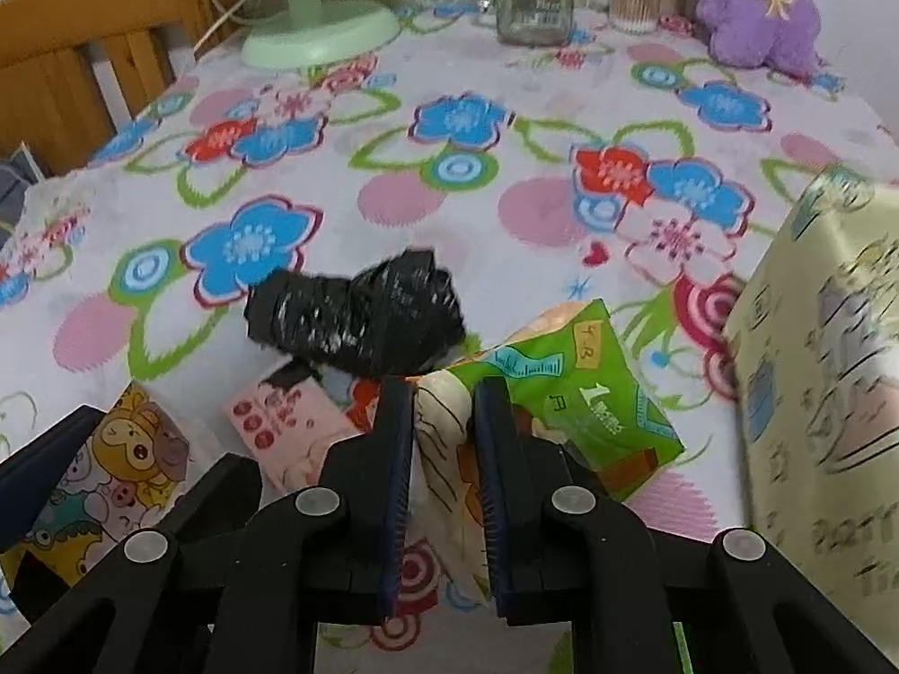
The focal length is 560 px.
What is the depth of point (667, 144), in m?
0.362
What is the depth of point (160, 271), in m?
0.299
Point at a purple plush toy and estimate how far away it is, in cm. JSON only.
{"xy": [757, 11], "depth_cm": 42.5}
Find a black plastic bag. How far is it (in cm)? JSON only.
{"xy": [392, 319], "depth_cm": 21.1}
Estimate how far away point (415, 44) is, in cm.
52.6
